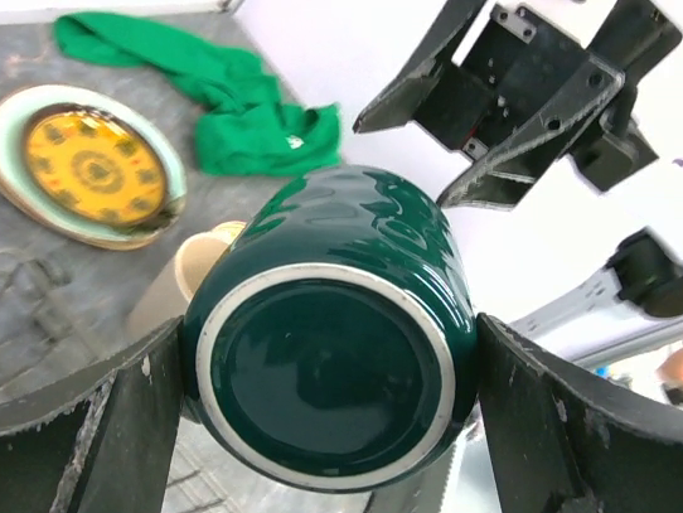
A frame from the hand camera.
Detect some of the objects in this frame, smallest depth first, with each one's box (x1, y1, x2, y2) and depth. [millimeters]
beige cup: [126, 221, 246, 340], 417 mm
yellow patterned plate: [23, 105, 166, 227], 521 mm
green cloth: [53, 13, 340, 176], 730 mm

